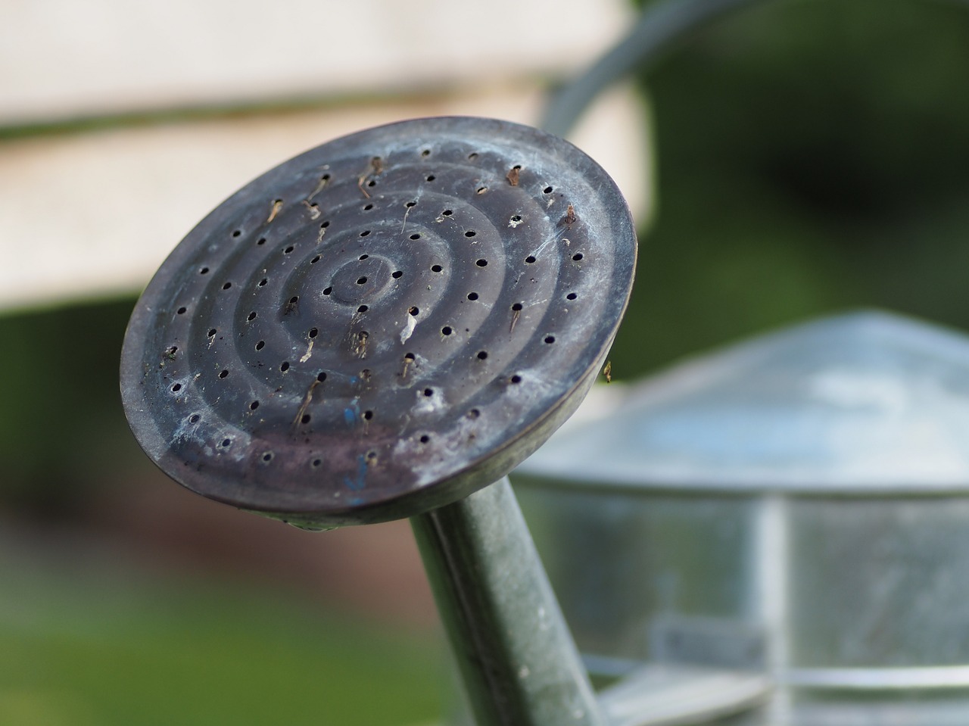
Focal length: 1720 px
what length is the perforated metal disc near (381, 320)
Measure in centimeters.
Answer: 9.8 centimeters
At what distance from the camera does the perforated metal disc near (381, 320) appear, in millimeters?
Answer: 311 millimeters
